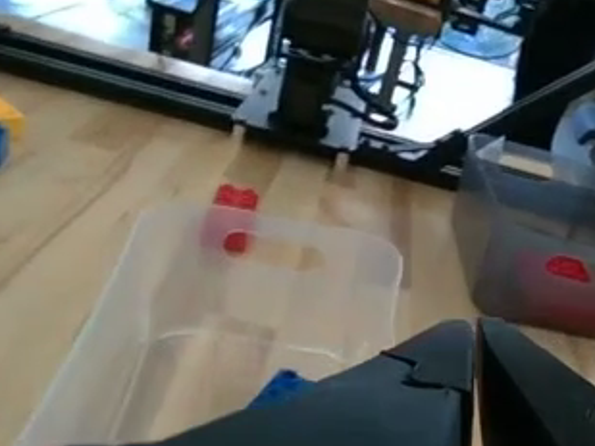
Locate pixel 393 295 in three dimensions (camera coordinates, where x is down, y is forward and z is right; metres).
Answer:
(0.040, 0.345, 0.054)

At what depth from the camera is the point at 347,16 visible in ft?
1.93

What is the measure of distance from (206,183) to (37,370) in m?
0.25

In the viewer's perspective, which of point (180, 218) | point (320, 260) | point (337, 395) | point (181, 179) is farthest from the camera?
point (181, 179)

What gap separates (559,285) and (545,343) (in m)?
0.05

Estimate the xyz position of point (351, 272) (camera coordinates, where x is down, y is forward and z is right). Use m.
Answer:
(0.031, 0.391, 0.035)

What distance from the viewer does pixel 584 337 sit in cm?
46.3

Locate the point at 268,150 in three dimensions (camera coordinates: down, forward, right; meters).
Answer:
(-0.073, 0.656, -0.026)

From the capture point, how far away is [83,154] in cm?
56.4

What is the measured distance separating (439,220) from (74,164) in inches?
12.73

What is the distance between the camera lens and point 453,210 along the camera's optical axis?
0.60 m

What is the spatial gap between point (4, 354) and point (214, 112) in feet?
1.23

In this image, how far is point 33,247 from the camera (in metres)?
0.44

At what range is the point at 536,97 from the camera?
61.5 centimetres

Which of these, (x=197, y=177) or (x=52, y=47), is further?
(x=52, y=47)

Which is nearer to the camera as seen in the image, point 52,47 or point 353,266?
point 353,266

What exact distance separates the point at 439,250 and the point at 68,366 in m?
0.37

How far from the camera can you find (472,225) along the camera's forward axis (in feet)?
1.67

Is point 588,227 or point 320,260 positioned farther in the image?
point 588,227

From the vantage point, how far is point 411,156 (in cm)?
66.5

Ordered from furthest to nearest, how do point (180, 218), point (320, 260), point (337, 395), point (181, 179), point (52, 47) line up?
1. point (52, 47)
2. point (181, 179)
3. point (320, 260)
4. point (180, 218)
5. point (337, 395)

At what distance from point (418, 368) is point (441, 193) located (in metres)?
0.59

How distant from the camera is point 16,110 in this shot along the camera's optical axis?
561 millimetres
